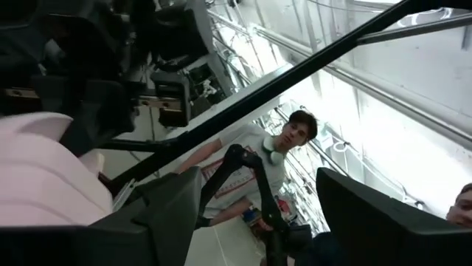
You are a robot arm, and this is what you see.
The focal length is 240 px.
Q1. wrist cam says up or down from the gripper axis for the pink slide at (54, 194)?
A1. Down.

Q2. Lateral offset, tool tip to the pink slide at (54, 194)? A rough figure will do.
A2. Left: 0.10 m.

